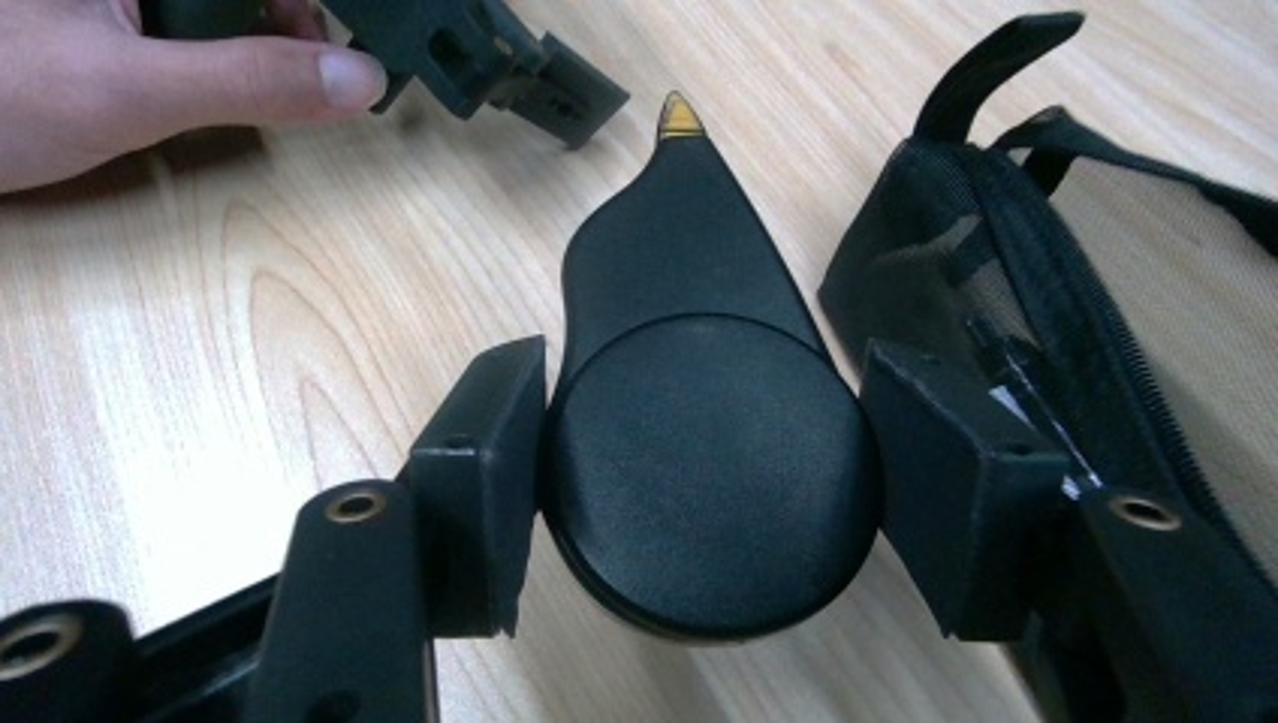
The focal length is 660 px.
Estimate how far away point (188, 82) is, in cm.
16.1
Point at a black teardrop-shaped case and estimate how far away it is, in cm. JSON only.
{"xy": [712, 471], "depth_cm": 8.8}
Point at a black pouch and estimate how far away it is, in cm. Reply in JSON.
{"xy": [1050, 290], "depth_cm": 11.8}
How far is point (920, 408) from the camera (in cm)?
8.2
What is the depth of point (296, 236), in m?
0.194
